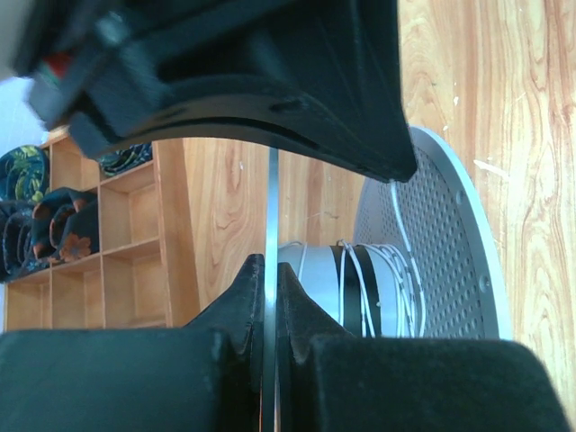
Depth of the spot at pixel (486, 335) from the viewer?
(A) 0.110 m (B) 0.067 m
A
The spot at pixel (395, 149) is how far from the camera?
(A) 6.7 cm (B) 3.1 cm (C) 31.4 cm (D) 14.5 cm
D
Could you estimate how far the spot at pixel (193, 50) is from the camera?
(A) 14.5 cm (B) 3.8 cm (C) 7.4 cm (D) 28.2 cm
C
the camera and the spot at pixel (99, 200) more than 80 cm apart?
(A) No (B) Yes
A
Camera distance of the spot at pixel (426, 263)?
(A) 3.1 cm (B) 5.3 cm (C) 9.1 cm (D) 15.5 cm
D
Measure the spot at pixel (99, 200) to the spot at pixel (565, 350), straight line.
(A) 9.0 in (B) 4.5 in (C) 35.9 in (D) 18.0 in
D
